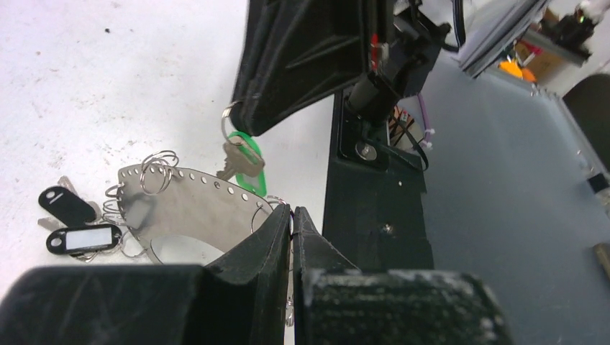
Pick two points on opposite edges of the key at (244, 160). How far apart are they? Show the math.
Real size ≈ 2.0 cm
Opposite edges: (227, 157), (263, 165)
Size in pixels = √((263 - 227)² + (165 - 157)²) = 37 px
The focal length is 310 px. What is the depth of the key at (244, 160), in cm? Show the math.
Depth = focal length × real size / size in pixels = 310 × 2.0 / 37 = 16.8 cm
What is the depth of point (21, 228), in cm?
23.5
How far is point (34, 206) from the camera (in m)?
0.246
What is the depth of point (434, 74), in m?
0.602
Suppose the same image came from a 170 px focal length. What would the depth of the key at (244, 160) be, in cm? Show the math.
Depth = focal length × real size / size in pixels = 170 × 2.0 / 37 = 9.2 cm
